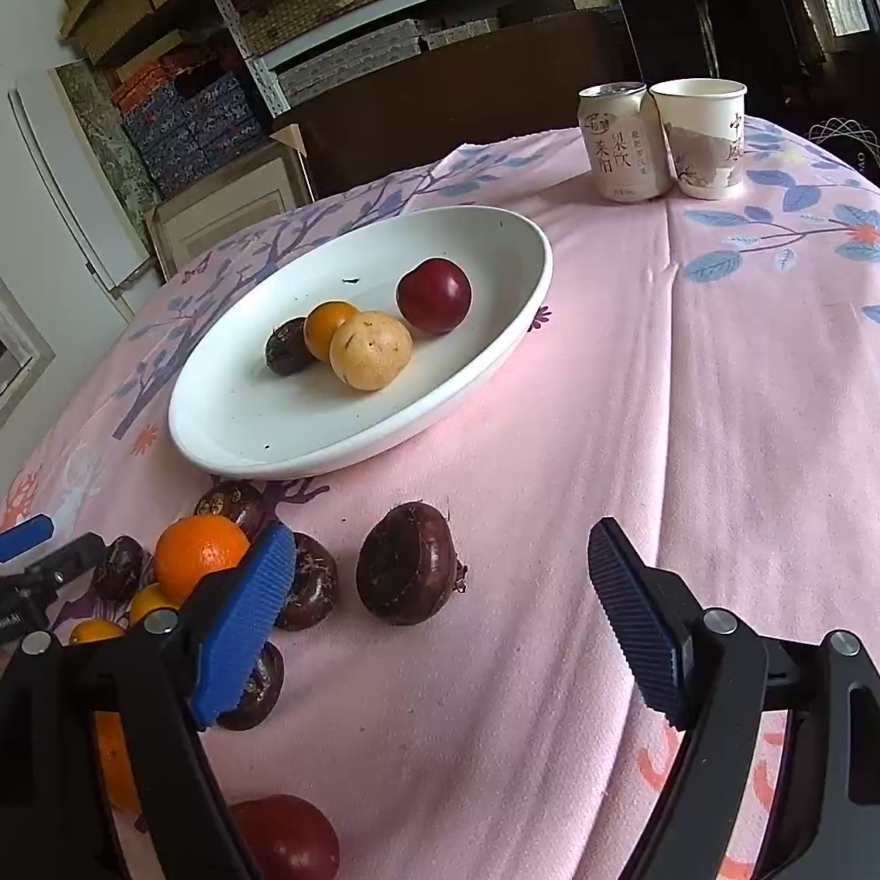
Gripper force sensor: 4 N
1. which of the red plum at [432, 296] and the drink can at [622, 141] does the camera see from farther away
Answer in a sentence.
Of the two, the red plum at [432, 296] and the drink can at [622, 141], the farther is the drink can.
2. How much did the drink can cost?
I can't tell from the photo.
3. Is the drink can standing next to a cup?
Yes, the can is standing right beside a cup.
4. Find the distance between the dark fruit at [406, 562] and the camera. Give it in m. Answer in a sentence.
The depth of the dark fruit at [406, 562] is 0.150 meters.
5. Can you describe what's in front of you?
I see a table covered with a pink cloth that has a leafy, floral pattern, with a white dish holding a few round items. More fruit and dark brown round items lie near my gripper, and a can and a cup stand at the far side. Behind the table are shelves with stacked boxes and a few picture frames.
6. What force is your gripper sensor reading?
My gripper force sensor is reading 4 N.
